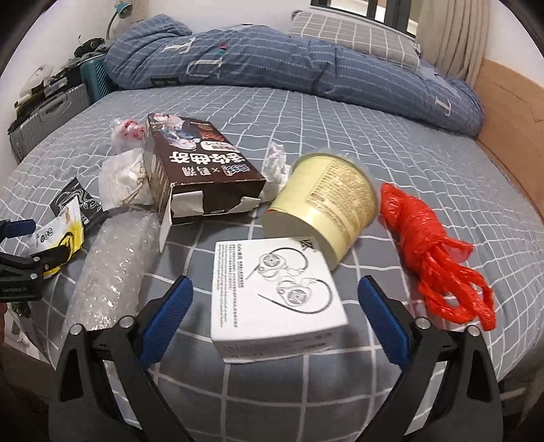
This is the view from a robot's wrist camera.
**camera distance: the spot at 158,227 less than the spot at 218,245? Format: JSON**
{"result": false}

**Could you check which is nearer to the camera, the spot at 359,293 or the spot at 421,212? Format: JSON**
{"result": "spot at 359,293"}

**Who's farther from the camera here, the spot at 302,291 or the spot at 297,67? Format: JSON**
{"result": "spot at 297,67"}

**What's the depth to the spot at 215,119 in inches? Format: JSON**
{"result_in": 15.3}

